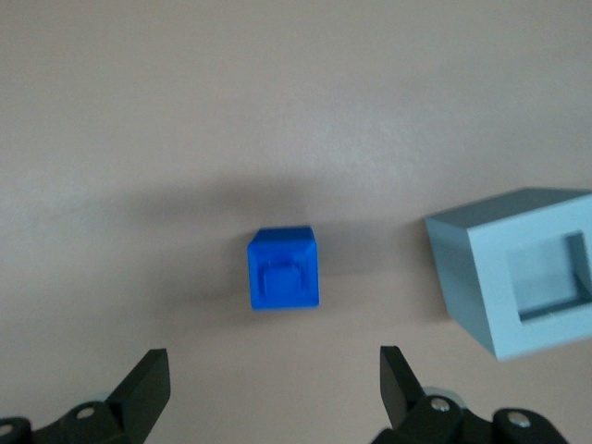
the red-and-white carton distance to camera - Not found
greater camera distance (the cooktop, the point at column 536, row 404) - No cooktop in this image
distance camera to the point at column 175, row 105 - 28.5 cm
